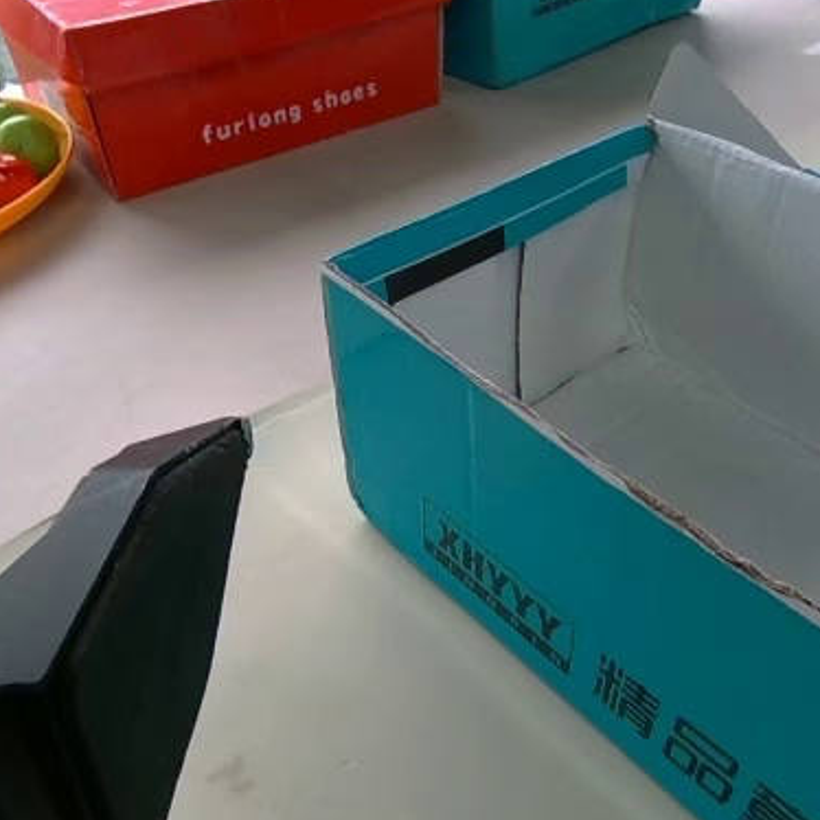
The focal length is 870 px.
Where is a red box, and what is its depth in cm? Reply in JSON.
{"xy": [222, 42], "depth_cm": 41.6}
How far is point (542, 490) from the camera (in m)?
0.180
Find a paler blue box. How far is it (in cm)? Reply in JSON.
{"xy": [597, 362], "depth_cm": 31.7}
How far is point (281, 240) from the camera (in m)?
0.405
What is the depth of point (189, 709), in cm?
7.9
